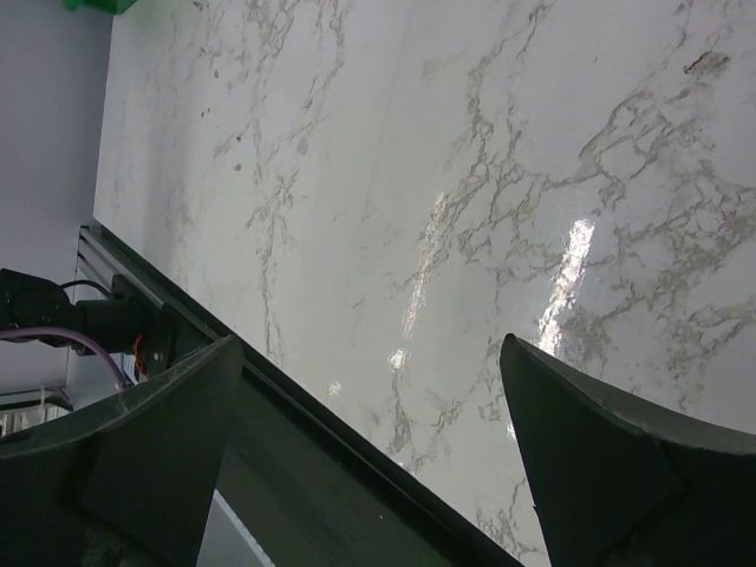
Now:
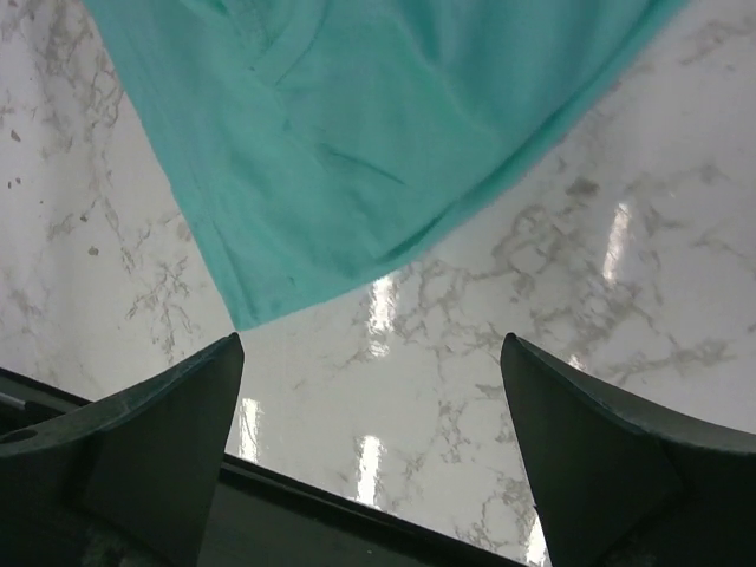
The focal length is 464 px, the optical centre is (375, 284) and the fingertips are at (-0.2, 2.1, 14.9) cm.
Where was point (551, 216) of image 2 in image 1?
[659, 103]
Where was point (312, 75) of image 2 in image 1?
out of view
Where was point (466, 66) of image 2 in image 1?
out of view
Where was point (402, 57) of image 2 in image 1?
out of view
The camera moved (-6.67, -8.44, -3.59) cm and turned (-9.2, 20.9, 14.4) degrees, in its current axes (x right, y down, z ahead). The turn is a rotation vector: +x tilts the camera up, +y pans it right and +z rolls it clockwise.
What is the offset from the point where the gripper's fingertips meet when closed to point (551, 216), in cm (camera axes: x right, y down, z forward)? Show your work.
Same point in image 1: (659, 103)
Lens distortion: small
Without the rotation = (659, 103) rotated by (9.2, -20.9, -14.4) degrees = (419, -3)
Parallax in y = -3 - 216 = -219 px
Pixels from centre = -3 - 284 = -287 px
Depth = (focal length * move down - pixels from centre * move ahead) / parallax = (464 * (-8.44) - (-287) * (-3.59)) / (-219) = (-3916.16 - 1030.33) / (-219) = -4946.49 / (-219) = 22.6 cm
Right of the camera = (x - centre x) * depth / focal length = (551 - 375) * 22.6 / 464 = 8.6 cm
Down from the camera = (y - centre y) * depth / focal length = (216 - 284) * 22.6 / 464 = -3.3 cm
Offset = (right, down, depth) - fingertips = (8.6, -3.3, 22.6) - (-0.2, 2.1, 14.9) = (8.8, -5.4, 7.7) cm
Between the fingers? no
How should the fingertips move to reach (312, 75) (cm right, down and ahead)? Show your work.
Same point in image 1: out of view, so can't triangulate
Depth by eye ~ 23.4 cm
Right of the camera ~ -3.2 cm
Down from the camera ~ -10.7 cm
Offset = (right, down, depth) - fingertips = (-3.2, -10.7, 23.4) - (-0.2, 2.1, 14.9) = (-3.0, -12.8, 8.5) cm
Between the fingers? no
